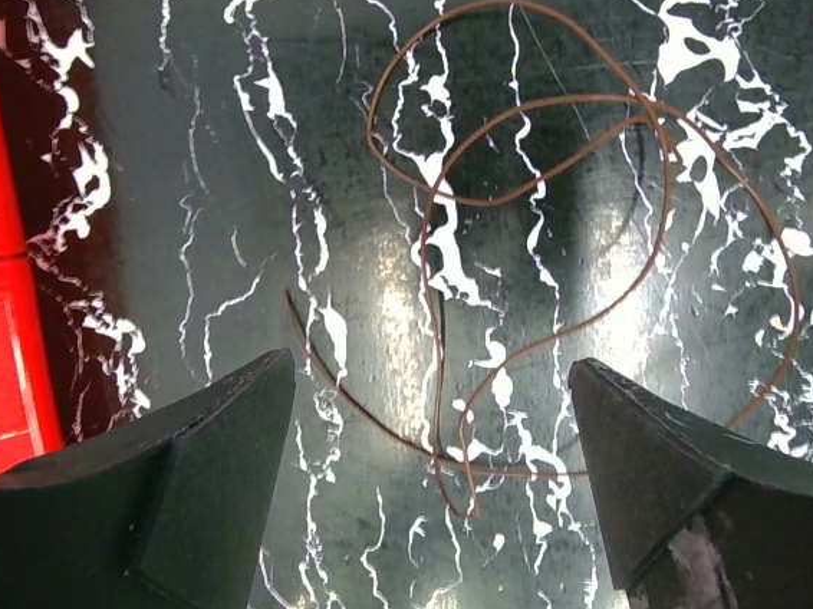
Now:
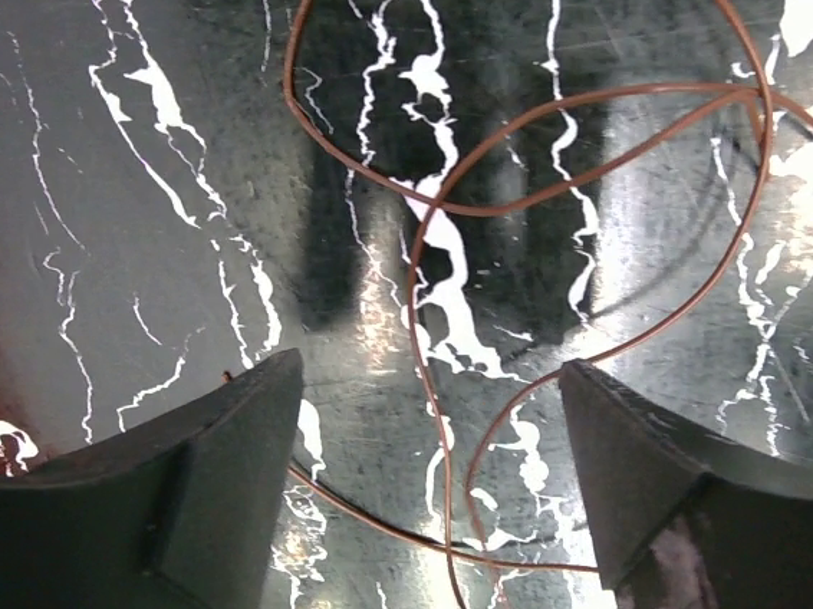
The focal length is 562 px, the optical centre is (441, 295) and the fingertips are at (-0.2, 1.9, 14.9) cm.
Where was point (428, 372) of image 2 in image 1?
[427, 297]
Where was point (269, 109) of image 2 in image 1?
[338, 106]
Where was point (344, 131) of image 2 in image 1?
[383, 122]
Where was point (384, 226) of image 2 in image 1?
[404, 185]
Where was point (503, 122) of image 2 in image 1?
[483, 120]
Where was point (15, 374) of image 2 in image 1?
[142, 284]
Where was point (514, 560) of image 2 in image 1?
[486, 472]
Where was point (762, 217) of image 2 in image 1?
[658, 191]
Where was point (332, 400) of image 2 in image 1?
[358, 316]
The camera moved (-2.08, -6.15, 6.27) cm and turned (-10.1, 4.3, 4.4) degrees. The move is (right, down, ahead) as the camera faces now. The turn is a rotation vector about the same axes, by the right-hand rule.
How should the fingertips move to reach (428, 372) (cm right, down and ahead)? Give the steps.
In image 1: (427, 297)
Lens distortion: small
Corrected for the turn = (427, 297) rotated by (10.1, -4.3, -4.4) degrees = (380, 200)
Parallax in y = 200 − 372 = -172 px
Pixels from centre = 200 − 295 = -95 px
Depth = (focal length × move down − pixels from centre × move ahead) ÷ parallax = (562 × (-6.15) − (-95) × 6.27) ÷ (-172) = (-3456.3 − (-595.65)) ÷ (-172) = -2860.65 ÷ (-172) = 16.6 cm
Right of the camera = (x − centre x) × depth ÷ focal length = (428 − 441) × 16.6 ÷ 562 = -0.4 cm
Down from the camera = (y − centre y) × depth ÷ focal length = (372 − 295) × 16.6 ÷ 562 = 2.3 cm
From the fingertips = (right, down, depth) − fingertips = (-0.4, 2.3, 16.6) − (-0.2, 1.9, 14.9) = (-0.2, 0.4, 1.7) cm
If I closed now, would that point be between the fingertips? maybe
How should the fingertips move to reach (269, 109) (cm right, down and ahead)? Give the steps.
In image 1: (338, 106)
Lens distortion: small
Corrected for the turn = (338, 106) rotated by (10.1, -4.3, -4.4) degrees = (264, -6)
Parallax in y = -6 − 109 = -115 px
Pixels from centre = -6 − 295 = -301 px
Depth = (focal length × move down − pixels from centre × move ahead) ÷ parallax = (562 × (-6.15) − (-301) × 6.27) ÷ (-115) = (-3456.3 − (-1887.27)) ÷ (-115) = -1569.03 ÷ (-115) = 13.6 cm
Right of the camera = (x − centre x) × depth ÷ focal length = (269 − 441) × 13.6 ÷ 562 = -4.2 cm
Down from the camera = (y − centre y) × depth ÷ focal length = (109 − 295) × 13.6 ÷ 562 = -4.5 cm
From the fingertips = (right, down, depth) − fingertips = (-4.2, -4.5, 13.6) − (-0.2, 1.9, 14.9) = (-4.0, -6.4, -1.3) cm
If I closed now, would that point be between the fingertips? no
